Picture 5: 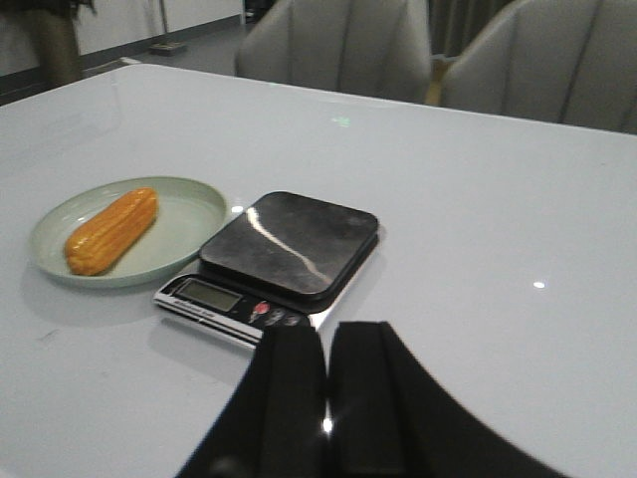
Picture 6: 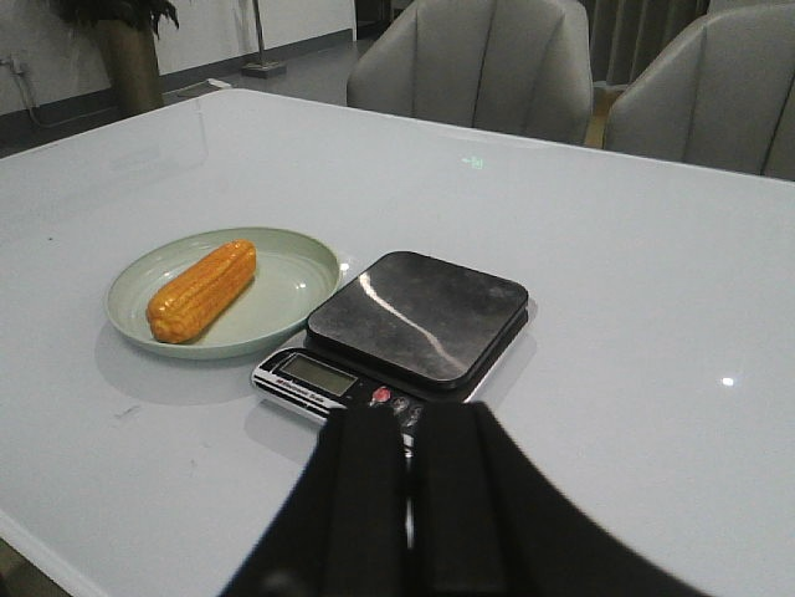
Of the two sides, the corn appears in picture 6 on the left.
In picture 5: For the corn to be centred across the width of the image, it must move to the right.
